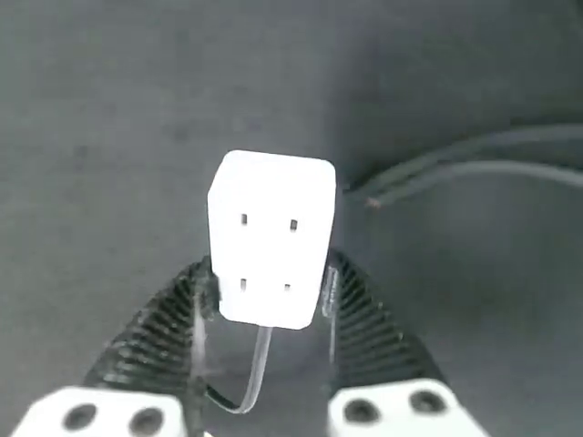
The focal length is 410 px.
### Give your best guess for how wide the socket block is. Use cm. Answer in JSON.
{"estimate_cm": 3}

### Guess how far the socket block is from the lens. Use cm. Answer in JSON.
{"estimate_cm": 11}

